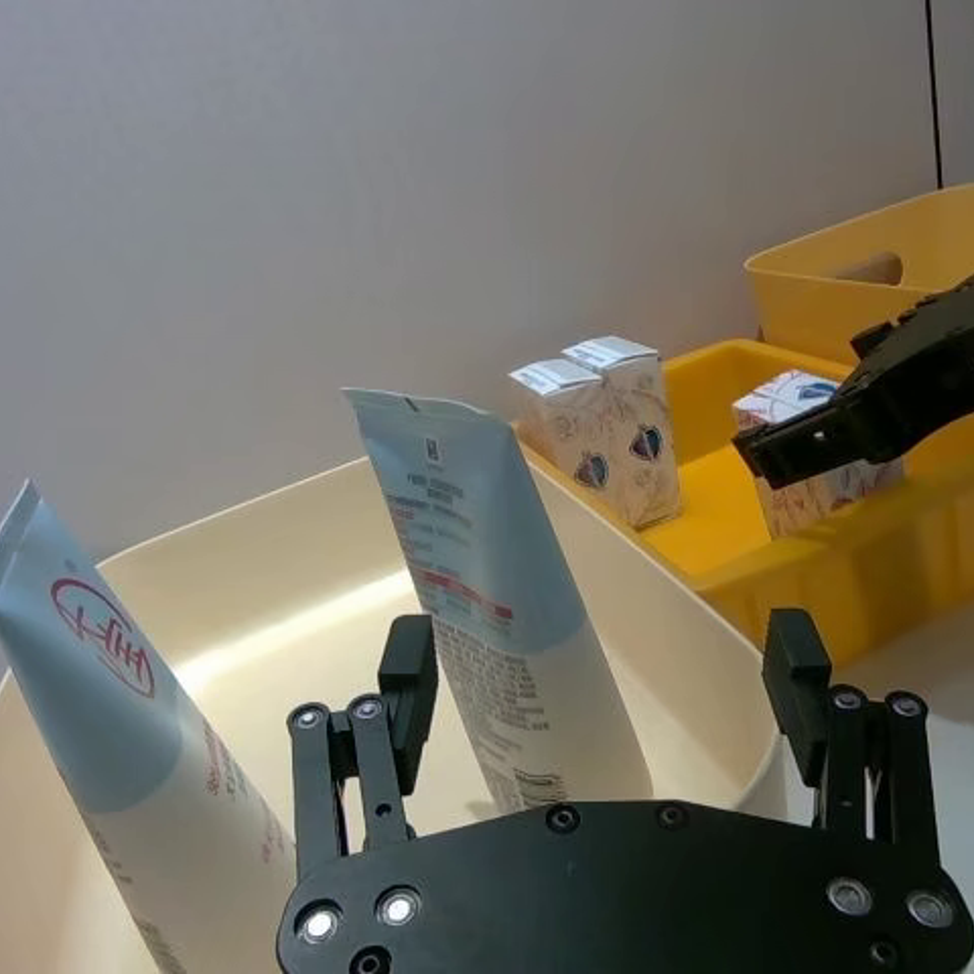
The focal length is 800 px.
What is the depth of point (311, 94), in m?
0.40
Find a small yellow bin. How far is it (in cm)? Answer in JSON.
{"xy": [934, 538], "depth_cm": 31.3}
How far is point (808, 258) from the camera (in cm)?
53.4
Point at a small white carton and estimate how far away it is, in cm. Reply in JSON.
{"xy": [642, 447], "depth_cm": 44.4}
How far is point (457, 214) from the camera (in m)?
0.45
